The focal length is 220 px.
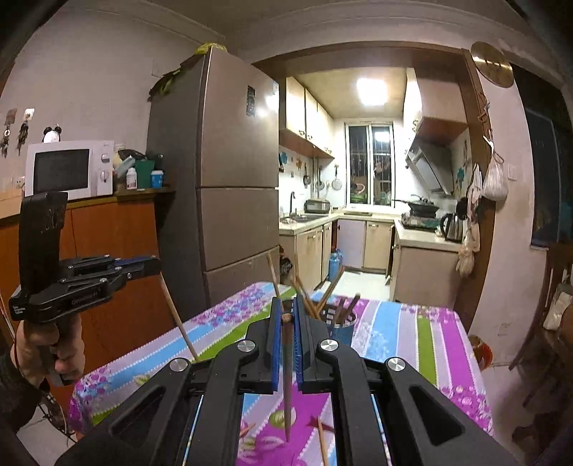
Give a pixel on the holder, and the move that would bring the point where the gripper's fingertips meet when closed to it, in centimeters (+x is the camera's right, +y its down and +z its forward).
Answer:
(340, 332), offset (9.0, 10.9, 20.9)

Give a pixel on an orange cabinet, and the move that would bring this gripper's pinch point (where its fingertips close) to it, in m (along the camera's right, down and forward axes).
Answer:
(118, 244), offset (-0.688, -0.037, 0.587)

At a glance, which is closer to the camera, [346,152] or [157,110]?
[157,110]

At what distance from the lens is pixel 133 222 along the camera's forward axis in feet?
2.534

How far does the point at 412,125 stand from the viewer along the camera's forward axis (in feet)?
4.926

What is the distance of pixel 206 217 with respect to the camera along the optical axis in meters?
0.844

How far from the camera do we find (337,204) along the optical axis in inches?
131.35

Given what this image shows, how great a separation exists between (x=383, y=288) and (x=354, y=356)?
8.687ft

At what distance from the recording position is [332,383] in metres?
0.064

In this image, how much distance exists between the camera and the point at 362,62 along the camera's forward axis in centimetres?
108.2

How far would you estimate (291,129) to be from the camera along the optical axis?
5.999ft

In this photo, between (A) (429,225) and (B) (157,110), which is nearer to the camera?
(B) (157,110)

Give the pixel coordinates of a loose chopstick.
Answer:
(322, 443)

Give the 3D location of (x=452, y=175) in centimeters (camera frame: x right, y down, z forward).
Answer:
(153.4, -63.5, 153.4)

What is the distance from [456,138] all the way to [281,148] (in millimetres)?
1922

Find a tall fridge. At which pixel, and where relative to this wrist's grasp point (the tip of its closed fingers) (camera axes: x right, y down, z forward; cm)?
(232, 179), offset (-23.6, -32.4, 80.8)

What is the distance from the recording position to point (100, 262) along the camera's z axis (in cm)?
17.4

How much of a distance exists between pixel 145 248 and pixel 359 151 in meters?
3.241

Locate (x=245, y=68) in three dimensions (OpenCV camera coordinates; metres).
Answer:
(-0.205, -0.894, 0.847)

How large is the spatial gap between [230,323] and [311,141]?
2.179 meters

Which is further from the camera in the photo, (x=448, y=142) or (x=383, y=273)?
(x=383, y=273)
